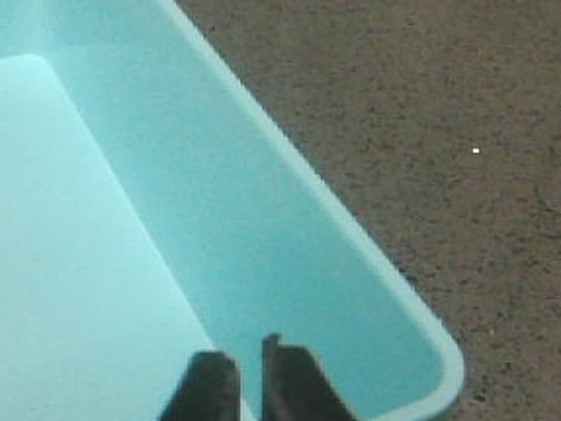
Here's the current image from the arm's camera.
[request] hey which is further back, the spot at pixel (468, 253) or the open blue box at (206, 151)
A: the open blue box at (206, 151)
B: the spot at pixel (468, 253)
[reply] B
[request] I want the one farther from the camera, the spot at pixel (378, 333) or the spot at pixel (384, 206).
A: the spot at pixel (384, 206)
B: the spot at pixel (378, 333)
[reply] A
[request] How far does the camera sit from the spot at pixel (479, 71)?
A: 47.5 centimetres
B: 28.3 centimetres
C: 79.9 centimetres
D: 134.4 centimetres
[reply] A
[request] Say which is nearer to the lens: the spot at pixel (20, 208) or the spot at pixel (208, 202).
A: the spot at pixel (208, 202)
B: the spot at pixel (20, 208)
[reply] A
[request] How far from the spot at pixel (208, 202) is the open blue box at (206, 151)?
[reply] 1.8 centimetres
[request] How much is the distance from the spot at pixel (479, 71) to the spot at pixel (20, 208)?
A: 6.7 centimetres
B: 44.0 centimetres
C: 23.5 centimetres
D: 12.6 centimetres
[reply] C
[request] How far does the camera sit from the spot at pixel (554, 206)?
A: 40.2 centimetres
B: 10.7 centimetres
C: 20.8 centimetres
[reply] A
